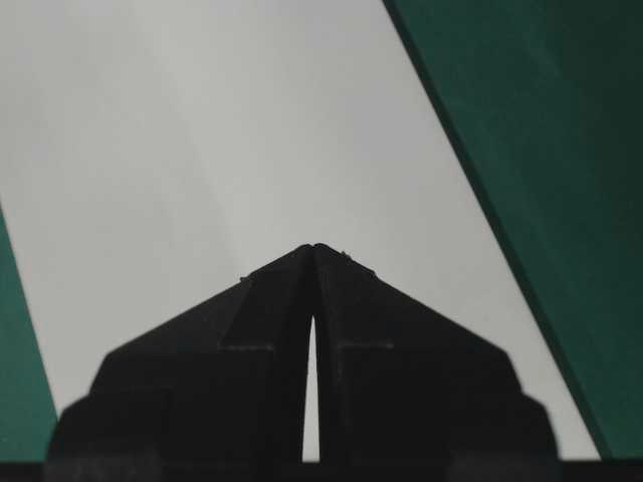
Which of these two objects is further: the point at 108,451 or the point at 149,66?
the point at 149,66

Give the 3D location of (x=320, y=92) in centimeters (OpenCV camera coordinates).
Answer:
(0.2, -8.2, 33.8)

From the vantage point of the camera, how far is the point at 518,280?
315 millimetres

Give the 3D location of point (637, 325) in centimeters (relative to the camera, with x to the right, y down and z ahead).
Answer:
(15.2, 3.6, 31.0)

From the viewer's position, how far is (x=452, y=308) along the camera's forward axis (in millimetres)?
307

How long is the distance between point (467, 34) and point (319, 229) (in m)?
0.14

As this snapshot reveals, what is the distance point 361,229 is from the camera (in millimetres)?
318

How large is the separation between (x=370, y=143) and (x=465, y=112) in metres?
0.05

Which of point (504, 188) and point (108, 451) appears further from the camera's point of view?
point (504, 188)

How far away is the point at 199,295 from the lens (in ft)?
1.02

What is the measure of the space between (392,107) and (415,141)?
22mm

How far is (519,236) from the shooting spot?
0.32m

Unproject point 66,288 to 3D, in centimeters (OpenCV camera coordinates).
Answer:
(-12.0, 1.8, 31.3)

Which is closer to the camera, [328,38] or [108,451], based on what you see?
[108,451]

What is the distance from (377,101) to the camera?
33.5 centimetres

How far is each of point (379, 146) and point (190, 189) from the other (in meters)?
0.10

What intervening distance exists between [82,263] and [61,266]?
0.01 m

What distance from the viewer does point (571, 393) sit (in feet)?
0.99

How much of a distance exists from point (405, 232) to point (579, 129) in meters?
0.11

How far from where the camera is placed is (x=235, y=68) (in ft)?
1.12

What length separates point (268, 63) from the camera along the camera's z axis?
0.34 m
